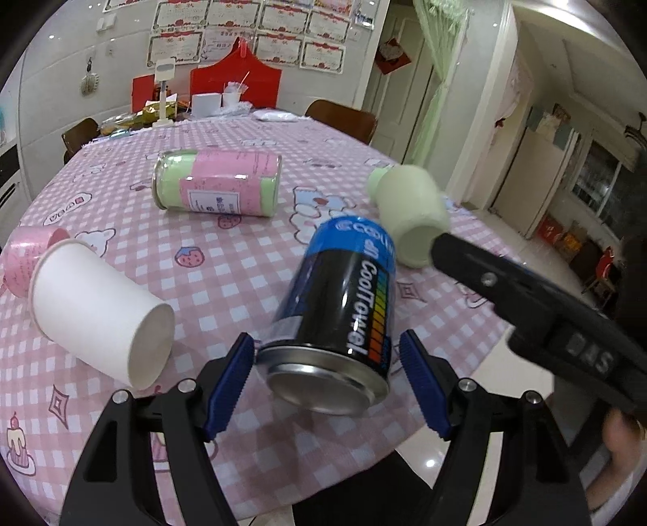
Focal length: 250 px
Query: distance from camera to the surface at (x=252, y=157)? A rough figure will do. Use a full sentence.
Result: Relative to the camera, the surface at (x=252, y=157) sits at a depth of 0.2 m.
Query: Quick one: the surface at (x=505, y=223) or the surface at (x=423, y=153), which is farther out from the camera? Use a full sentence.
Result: Of the surface at (x=423, y=153) and the surface at (x=505, y=223), the one farther from the camera is the surface at (x=505, y=223).
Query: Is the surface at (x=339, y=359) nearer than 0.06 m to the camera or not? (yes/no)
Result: no
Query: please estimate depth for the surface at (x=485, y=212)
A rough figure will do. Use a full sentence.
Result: The camera depth at the surface at (x=485, y=212) is 2.8 m.
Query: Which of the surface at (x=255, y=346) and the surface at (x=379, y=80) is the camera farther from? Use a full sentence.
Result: As for the surface at (x=255, y=346) and the surface at (x=379, y=80), the farther away is the surface at (x=379, y=80).
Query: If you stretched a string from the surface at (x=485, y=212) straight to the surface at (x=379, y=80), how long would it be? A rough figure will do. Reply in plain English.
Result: Straight-line distance, the surface at (x=485, y=212) to the surface at (x=379, y=80): 2.2 m.
